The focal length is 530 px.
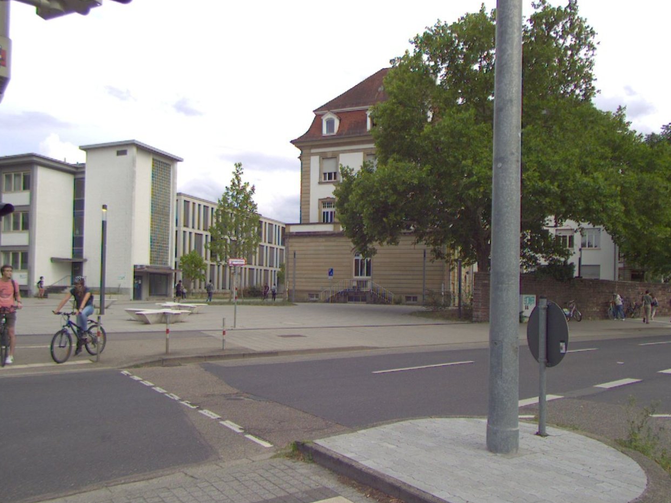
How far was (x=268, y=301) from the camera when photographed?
2969cm

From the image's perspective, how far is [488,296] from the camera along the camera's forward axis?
176 inches

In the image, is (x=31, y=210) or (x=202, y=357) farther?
(x=31, y=210)

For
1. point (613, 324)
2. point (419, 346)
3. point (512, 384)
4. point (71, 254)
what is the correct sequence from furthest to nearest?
point (71, 254)
point (613, 324)
point (419, 346)
point (512, 384)

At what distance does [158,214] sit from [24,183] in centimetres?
1102

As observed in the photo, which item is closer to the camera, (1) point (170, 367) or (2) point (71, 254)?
(1) point (170, 367)

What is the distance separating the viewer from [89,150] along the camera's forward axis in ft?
151

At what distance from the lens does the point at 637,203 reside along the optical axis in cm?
2448

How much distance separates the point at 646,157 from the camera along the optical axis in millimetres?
25826

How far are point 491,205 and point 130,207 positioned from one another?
144 ft

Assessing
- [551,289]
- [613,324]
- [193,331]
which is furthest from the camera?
[551,289]

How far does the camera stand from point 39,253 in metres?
43.5

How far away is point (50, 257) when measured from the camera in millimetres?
44643

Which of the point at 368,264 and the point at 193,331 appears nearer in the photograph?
the point at 193,331

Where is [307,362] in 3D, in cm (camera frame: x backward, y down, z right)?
(-1068, 216, -57)

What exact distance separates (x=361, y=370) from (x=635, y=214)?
19.3 m

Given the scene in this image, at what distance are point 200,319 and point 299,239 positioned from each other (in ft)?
98.5

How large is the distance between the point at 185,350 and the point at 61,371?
2.94 meters

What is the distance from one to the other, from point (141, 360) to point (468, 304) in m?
22.6

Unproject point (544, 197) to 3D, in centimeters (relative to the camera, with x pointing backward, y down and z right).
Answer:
(-2357, -221, 892)

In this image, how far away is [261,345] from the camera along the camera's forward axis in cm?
1292

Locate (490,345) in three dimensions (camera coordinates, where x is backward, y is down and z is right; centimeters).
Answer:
(-446, 76, 128)

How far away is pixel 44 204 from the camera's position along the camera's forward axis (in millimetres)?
44153
